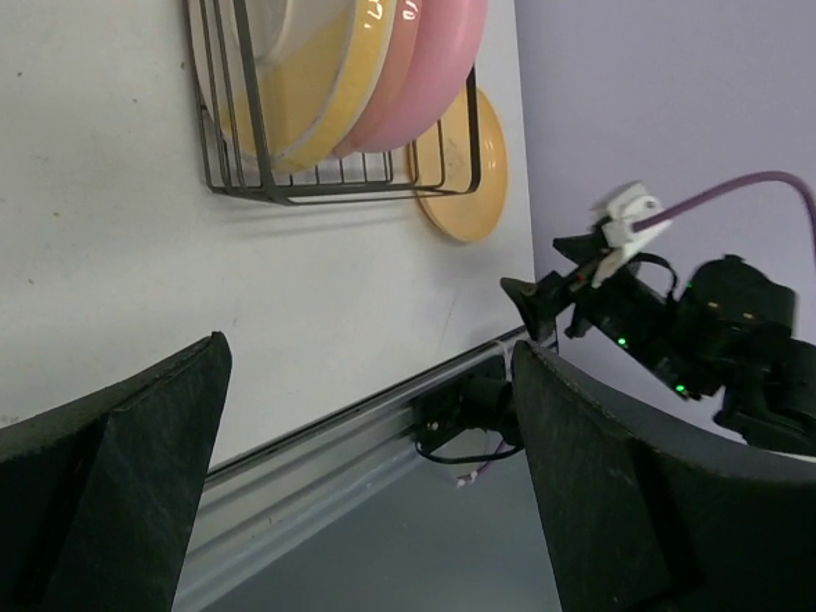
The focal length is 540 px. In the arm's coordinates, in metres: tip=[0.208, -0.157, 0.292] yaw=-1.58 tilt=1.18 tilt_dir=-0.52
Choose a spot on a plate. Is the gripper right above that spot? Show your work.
Plate: at (320, 4)
Spot straight below the gripper: (29, 324)
Gap right in the picture ≈ 0.066 m
Gap up in the picture ≈ 0.167 m
Picture right, in the arm's axes = (cos(yaw), sin(yaw)) = (cos(-1.58), sin(-1.58)) = (-0.009, -1.000)
Picture up, in the arm's axes = (-sin(yaw), cos(yaw)) = (1.000, -0.009)
Move = gap right * picture right + gap up * picture up = 0.066 * (-0.009, -1.000) + 0.167 * (1.000, -0.009) = (0.166, -0.068) m
Target = tip + move = (0.208, -0.157) + (0.166, -0.068) = (0.374, -0.225) m
Length of the move = sqrt(0.166^2 + (-0.068)^2) = 0.179 m
Lined up (within 0.02 m)? 0.179 >= 0.02, so no
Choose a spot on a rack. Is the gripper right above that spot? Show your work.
Rack: at (360, 177)
Spot straight below the gripper: (29, 324)
Gap right in the picture ≈ 0.283 m
Gap up in the picture ≈ 0.149 m
Picture right, in the arm's axes = (cos(yaw), sin(yaw)) = (cos(-1.58), sin(-1.58)) = (-0.009, -1.000)
Picture up, in the arm's axes = (-sin(yaw), cos(yaw)) = (1.000, -0.009)
Move = gap right * picture right + gap up * picture up = 0.283 * (-0.009, -1.000) + 0.149 * (1.000, -0.009) = (0.146, -0.284) m
Target = tip + move = (0.208, -0.157) + (0.146, -0.284) = (0.354, -0.441) m
Length of the move = sqrt(0.146^2 + (-0.284)^2) = 0.319 m
Lined up (within 0.02 m)? 0.319 >= 0.02, so no
